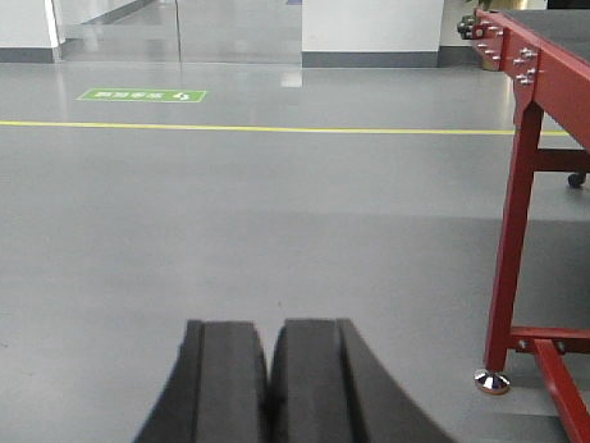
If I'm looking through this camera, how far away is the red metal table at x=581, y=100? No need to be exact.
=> ~3 feet
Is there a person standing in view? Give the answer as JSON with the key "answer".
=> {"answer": "no"}
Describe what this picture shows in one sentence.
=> A wide grey floor with a long yellow marking and a green sign on it, part of a red metal frame on the right, and dark gripper fingers at the bottom.
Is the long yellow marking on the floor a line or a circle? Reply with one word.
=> Line
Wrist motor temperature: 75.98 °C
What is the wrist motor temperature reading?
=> 75.98 °C
